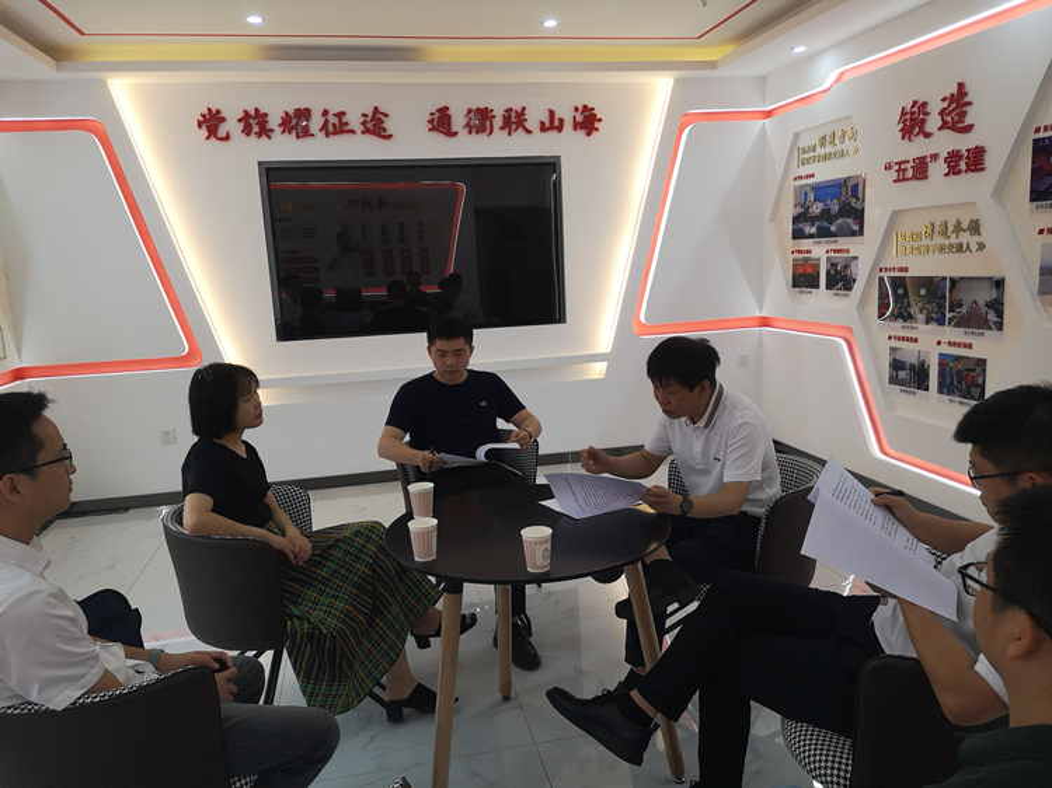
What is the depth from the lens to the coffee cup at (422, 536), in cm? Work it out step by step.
Edge pixels: (422, 517), (422, 561)
Physical size across the view ≈ 11.4 cm
Size in the image = 561 − 517 = 44 px
Focal length ≈ 820 px
Depth = focal length × physical size ÷ size in the image = 820 × 11.4 ÷ 44 = 212.5 cm
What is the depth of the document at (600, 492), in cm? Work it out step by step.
Edge pixels: (546, 478), (646, 488)
Physical size across the view ≈ 30.2 cm
Size in the image = √((646 − 546)² + (488 − 478)²) = 100 px
Depth = focal length × physical size ÷ size in the image = 820 × 30.2 ÷ 100 = 247.6 cm
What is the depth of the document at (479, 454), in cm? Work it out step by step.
Edge pixels: (444, 461), (519, 445)
Physical size across the view ≈ 27.6 cm
Size in the image = √((519 − 444)² + (461 − 445)²) = 77 px
Depth = focal length × physical size ÷ size in the image = 820 × 27.6 ÷ 77 = 293.9 cm
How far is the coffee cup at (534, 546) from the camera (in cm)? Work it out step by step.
Edge pixels: (536, 525), (536, 573)
Physical size across the view ≈ 11.5 cm
Size in the image = 573 − 525 = 48 px
Depth = focal length × physical size ÷ size in the image = 820 × 11.5 ÷ 48 = 196.5 cm
